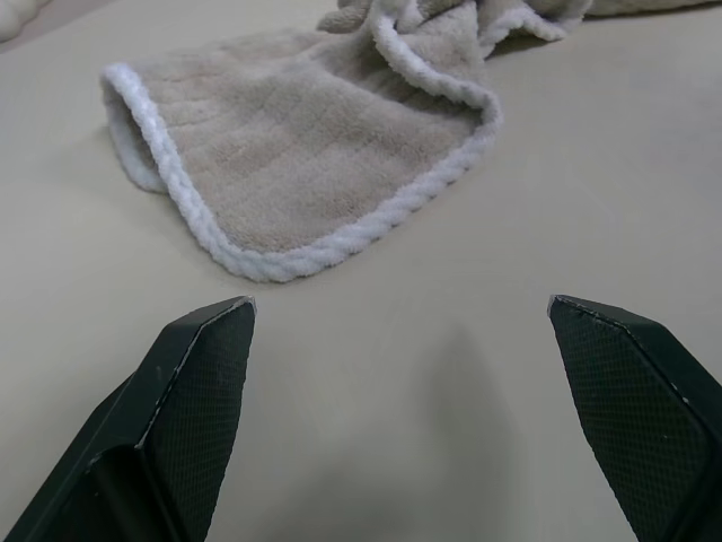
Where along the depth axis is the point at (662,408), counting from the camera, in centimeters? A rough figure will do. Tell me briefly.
Approximately 6 cm.
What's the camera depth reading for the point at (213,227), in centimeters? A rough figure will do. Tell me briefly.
About 17 cm.
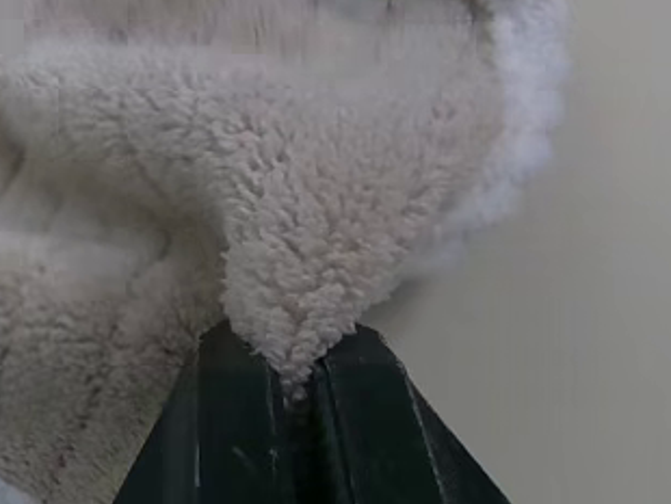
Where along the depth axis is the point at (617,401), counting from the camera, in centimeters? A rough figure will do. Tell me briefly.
Approximately 11 cm.
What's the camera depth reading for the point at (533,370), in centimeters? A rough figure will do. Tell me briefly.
About 10 cm.
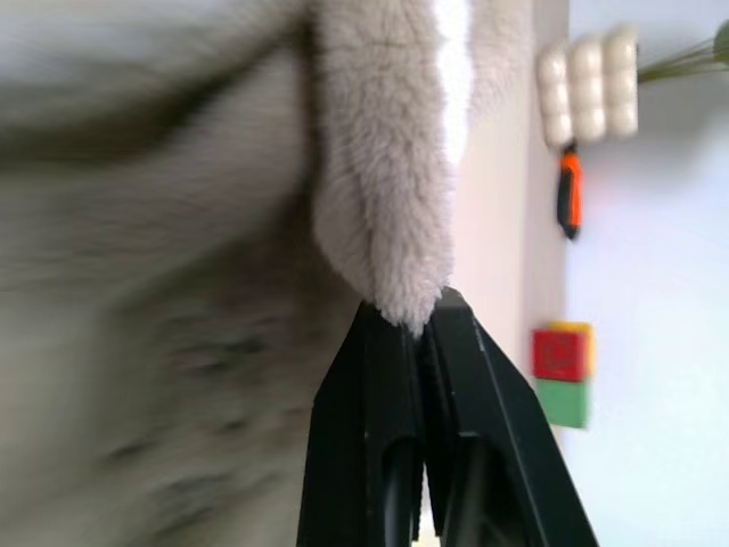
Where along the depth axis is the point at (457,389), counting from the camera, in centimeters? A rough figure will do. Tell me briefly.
Approximately 6 cm.
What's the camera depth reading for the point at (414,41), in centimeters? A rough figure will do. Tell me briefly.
About 6 cm.
